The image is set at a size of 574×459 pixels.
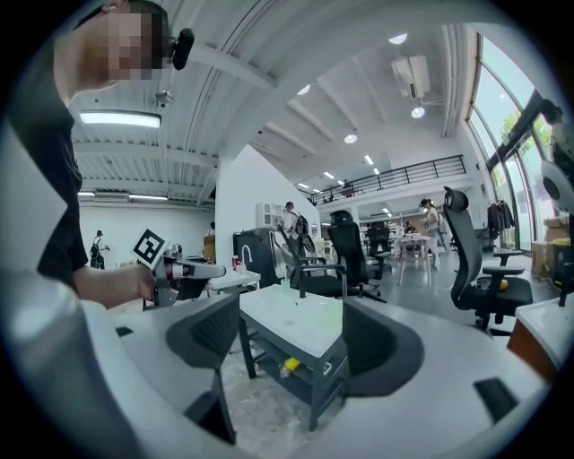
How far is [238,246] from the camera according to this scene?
6.689ft

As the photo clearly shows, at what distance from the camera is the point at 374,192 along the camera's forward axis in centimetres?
501.5

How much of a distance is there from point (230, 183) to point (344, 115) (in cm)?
554.1

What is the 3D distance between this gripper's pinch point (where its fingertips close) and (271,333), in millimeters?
537

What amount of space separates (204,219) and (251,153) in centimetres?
279.1

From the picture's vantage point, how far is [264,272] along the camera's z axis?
1907mm

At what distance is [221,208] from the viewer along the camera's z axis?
6.871 feet

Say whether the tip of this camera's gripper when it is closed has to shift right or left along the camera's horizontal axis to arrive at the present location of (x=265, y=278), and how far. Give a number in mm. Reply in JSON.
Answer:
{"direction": "left", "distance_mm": 353}

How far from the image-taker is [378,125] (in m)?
4.344

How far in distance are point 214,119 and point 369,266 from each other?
9.023 feet

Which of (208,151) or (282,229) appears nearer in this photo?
(282,229)

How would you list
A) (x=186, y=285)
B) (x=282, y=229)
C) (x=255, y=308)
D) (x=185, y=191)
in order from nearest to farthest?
(x=186, y=285) < (x=255, y=308) < (x=282, y=229) < (x=185, y=191)

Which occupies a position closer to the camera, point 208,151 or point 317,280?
point 317,280

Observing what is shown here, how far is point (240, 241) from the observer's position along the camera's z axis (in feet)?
6.556

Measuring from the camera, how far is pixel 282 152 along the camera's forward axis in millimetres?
6415

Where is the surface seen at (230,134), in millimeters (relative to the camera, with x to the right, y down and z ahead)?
(-924, -1511, 1767)

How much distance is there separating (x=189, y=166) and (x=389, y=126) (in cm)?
722.0

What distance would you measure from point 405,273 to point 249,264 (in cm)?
307.3

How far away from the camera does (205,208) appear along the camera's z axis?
14.185ft

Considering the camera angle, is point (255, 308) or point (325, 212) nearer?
point (255, 308)

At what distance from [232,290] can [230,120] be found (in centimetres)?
221.1

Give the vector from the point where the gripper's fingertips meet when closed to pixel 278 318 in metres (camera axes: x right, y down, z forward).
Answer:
(-0.047, 0.375, 0.479)

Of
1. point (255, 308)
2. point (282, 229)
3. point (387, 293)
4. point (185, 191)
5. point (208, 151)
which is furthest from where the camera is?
point (185, 191)

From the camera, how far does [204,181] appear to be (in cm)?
320.8

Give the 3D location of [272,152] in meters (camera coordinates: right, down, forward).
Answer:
(-0.872, -3.920, 6.209)

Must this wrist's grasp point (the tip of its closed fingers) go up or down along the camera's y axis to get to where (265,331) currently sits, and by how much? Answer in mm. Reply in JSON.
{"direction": "down", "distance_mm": 395}

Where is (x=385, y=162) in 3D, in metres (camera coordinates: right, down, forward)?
(4.070, -2.895, 4.678)
